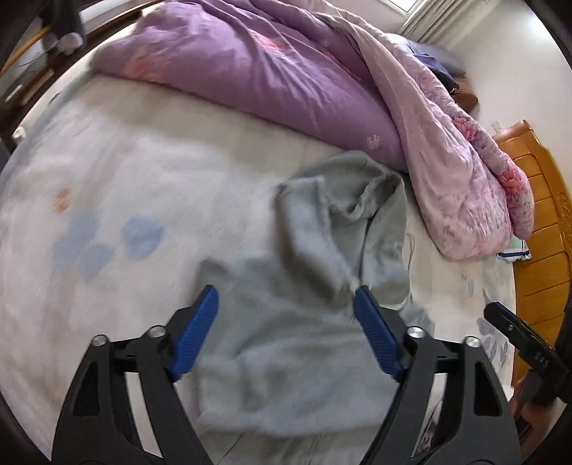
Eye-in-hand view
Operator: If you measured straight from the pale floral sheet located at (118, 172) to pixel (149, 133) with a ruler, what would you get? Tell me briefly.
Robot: It's about 3.4 inches.
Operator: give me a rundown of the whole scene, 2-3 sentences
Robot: A grey garment with straps lies rumpled on a bed with a pale patterned sheet, with purple and pink floral bedding bunched up behind it. Two black gripper fingers with blue pads reach in from the bottom of the frame. On the right there's a carved wooden panel and part of another black device with a hand near it.
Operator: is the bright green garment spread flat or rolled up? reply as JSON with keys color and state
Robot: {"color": "grey, not bright green", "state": "spread out, somewhat rumpled"}
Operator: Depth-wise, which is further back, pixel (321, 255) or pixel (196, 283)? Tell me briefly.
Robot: Pixel (321, 255), it's more distant.
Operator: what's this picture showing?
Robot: A wrist or gripper camera view of two black fingers with blue pads over a grey strappy garment on a bed.
